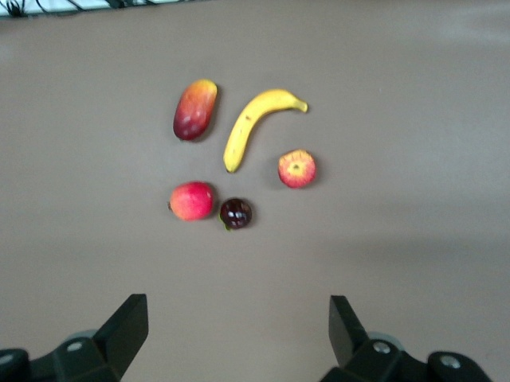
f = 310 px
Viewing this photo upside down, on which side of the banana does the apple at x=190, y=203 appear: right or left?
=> right
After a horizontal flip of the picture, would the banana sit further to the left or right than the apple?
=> left
